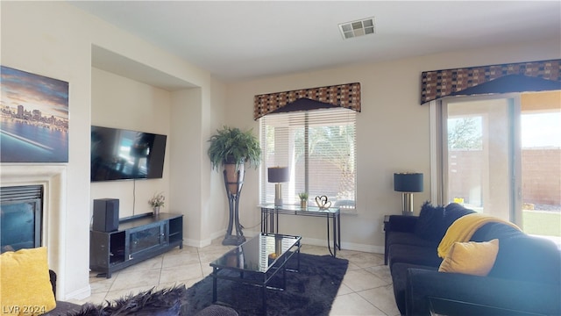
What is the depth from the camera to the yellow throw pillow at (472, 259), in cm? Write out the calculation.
Opposite edges: (442, 259), (496, 259)
Actual size across the view ≈ 33.9 cm
Apparent size = 496 - 442 = 54 px
Focal length ≈ 260 px
Depth = focal length * actual size / apparent size = 260 * 33.9 / 54 = 163.2 cm
